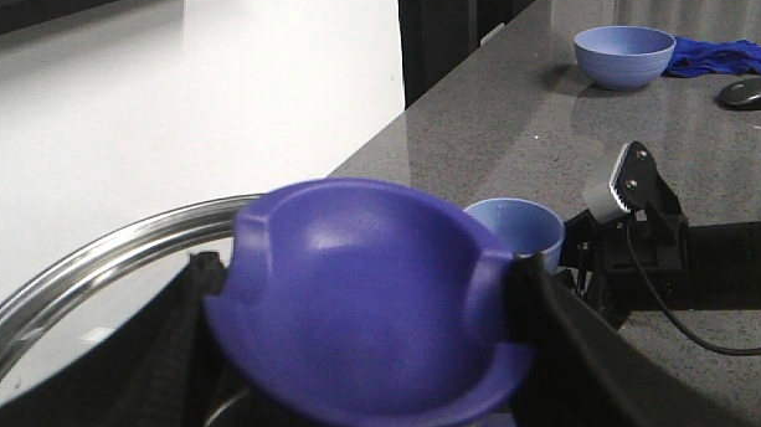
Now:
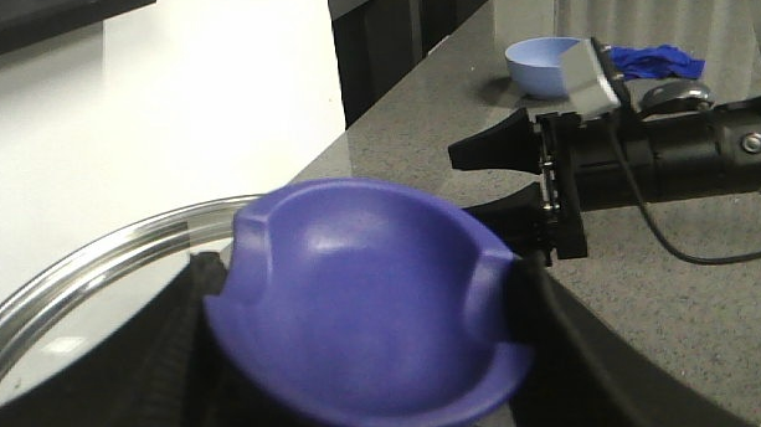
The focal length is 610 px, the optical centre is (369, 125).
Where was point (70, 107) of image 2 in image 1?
[151, 65]
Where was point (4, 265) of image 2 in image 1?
[83, 216]
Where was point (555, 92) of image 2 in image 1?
[625, 82]
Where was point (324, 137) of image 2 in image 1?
[385, 115]
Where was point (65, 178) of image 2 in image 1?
[142, 135]
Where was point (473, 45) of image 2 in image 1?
[536, 31]
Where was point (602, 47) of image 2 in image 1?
moved
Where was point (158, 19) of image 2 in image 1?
out of view
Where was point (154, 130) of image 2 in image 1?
[226, 95]
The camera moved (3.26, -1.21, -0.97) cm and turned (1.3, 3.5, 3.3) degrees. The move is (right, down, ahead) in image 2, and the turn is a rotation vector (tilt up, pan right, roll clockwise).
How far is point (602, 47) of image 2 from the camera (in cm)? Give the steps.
Match in image 1: it moved, so can't triangulate
Estimated depth ≈ 42.2 cm
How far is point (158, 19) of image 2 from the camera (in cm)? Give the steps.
Match in image 1: out of view, so can't triangulate
Estimated depth ≈ 60.1 cm
